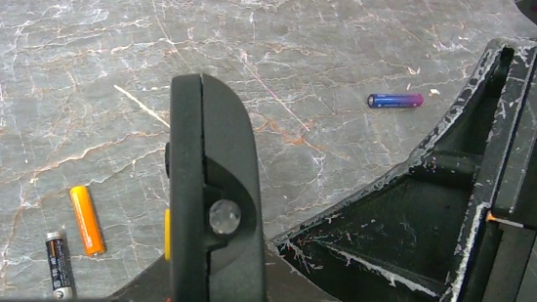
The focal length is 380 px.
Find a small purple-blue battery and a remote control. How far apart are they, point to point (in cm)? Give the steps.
Small purple-blue battery: pixel (395, 99), depth ~ 29.6 cm
Remote control: pixel (210, 242), depth ~ 7.7 cm
Difference in the image plane ~ 15.4 cm
Depth difference = 29.6 - 7.7 = 21.9 cm
Total distance = sqrt(difference in the image plane**2 + depth difference**2) = sqrt(15.4**2 + 21.9**2) = 26.8 cm
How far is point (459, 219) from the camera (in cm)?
11.6
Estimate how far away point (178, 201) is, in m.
0.078
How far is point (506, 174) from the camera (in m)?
0.099
